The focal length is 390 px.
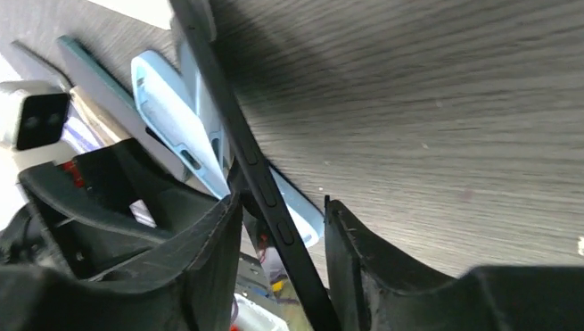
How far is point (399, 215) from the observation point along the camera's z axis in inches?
6.63

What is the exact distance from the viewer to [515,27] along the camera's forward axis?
89 mm

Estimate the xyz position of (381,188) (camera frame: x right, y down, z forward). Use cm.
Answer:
(3.8, 1.0, 16.5)

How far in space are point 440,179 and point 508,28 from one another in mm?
60

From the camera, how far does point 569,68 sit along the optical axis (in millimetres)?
87

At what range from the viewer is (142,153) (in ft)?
1.043

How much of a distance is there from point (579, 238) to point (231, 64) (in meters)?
0.148

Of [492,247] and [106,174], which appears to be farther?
[106,174]

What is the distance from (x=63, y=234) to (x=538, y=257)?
0.247 m

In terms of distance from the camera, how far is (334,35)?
0.415 feet

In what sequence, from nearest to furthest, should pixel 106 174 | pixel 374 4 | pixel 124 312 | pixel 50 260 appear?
1. pixel 124 312
2. pixel 374 4
3. pixel 50 260
4. pixel 106 174

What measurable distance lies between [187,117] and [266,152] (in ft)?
0.172

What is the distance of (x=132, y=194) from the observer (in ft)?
0.979

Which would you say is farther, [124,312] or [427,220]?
[427,220]

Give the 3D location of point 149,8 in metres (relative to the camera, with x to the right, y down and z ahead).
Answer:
(-0.072, -0.080, 0.193)

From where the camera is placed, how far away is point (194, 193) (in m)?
0.292

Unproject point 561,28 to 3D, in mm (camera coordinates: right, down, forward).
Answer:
(58, -30, 83)

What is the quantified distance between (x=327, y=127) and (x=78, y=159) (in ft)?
0.669

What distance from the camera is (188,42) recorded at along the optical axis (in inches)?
6.03

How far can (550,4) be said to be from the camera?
8.1 cm

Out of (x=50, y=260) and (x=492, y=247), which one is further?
(x=50, y=260)

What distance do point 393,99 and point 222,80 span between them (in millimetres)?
66

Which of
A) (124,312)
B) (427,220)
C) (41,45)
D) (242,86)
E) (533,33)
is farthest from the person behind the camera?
(41,45)
